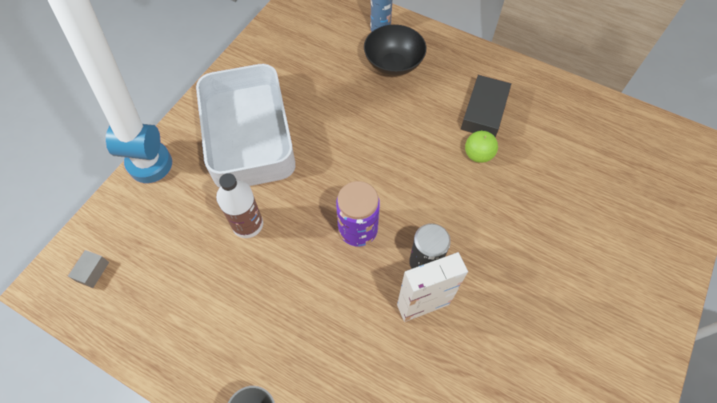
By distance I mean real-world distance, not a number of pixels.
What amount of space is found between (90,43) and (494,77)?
88.8 cm

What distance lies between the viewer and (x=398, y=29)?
127.8 centimetres

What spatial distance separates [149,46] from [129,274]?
1.873m

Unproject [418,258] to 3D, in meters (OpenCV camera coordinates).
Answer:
(0.113, 0.107, 0.954)

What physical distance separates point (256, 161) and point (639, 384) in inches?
34.71

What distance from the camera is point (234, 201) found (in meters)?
0.941

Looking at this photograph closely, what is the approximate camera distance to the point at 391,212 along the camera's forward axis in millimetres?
1092

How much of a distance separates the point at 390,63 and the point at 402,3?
157.9 cm

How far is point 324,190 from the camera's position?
1.117 m

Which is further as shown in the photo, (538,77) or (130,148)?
(538,77)

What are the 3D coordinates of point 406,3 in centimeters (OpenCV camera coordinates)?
(25.5, -104.4, 268.9)

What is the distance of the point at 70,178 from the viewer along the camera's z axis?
7.215ft

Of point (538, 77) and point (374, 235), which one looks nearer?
point (374, 235)

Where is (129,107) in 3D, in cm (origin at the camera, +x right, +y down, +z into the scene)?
(-43.8, -18.0, 97.4)

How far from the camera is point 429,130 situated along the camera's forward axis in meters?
1.190

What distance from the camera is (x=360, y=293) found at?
101.0 centimetres

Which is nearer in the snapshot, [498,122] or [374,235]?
[374,235]

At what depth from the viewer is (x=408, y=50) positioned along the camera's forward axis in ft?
4.230

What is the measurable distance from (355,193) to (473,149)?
31.3cm

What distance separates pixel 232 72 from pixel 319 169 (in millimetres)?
313

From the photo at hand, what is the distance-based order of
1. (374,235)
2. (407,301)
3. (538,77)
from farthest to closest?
(538,77)
(374,235)
(407,301)

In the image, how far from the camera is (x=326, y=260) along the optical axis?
1042 mm

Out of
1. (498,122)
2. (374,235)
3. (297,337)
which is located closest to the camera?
(297,337)
